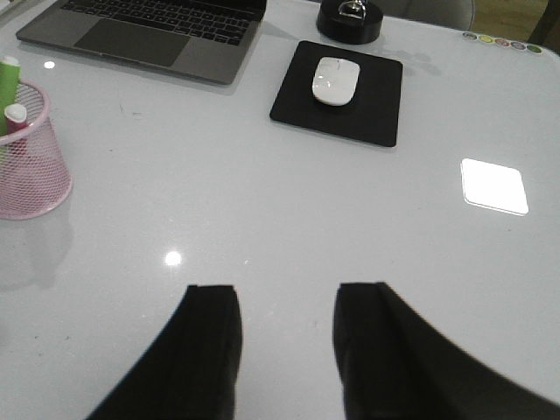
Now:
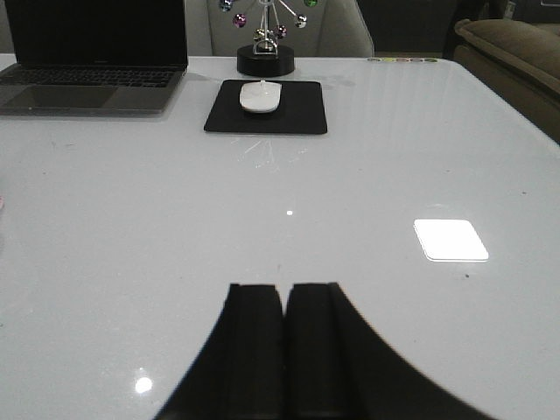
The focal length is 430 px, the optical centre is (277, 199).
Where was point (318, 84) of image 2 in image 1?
[400, 66]
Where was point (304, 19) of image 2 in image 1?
out of view
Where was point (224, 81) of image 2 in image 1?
[300, 43]
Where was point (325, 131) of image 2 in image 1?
[393, 144]
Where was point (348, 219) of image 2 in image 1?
[393, 274]
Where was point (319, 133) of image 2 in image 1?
[387, 145]
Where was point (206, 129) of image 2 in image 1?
[271, 116]
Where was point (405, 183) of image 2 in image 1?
[461, 236]
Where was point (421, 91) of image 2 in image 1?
[511, 98]
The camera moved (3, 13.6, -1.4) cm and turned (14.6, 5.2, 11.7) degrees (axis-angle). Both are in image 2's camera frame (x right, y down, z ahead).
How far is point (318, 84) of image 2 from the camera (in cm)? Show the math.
Same point in image 1: (400, 66)
Lens distortion: small
With the camera's turn undone = (400, 66) rotated by (-14.6, -5.2, -11.7) degrees = (337, 164)
Disparity in y = 164 - 84 = 80 px
Pixels from centre = 164 - 199 = -35 px
Depth = (focal length * move down - pixels from centre * move ahead) / disparity = (430 * 13.6 - (-35) * (-1.4)) / 80 = (5848 - 49) / 80 = 5799 / 80 = 72.5 cm
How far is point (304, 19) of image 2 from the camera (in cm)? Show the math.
Same point in image 1: out of view, so can't triangulate
Depth: about 74.0 cm
